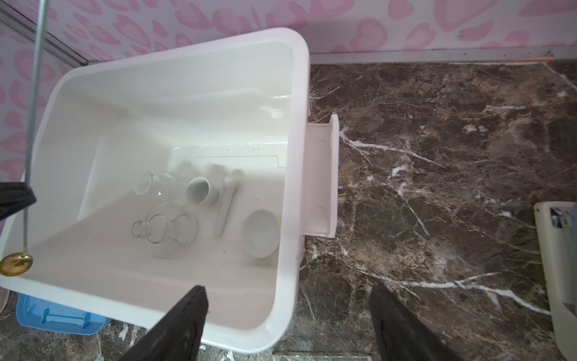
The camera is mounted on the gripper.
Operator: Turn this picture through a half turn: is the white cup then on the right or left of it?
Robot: Right.
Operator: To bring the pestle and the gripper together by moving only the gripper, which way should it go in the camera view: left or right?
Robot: Left.
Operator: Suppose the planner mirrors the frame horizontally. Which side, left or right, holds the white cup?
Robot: Right.
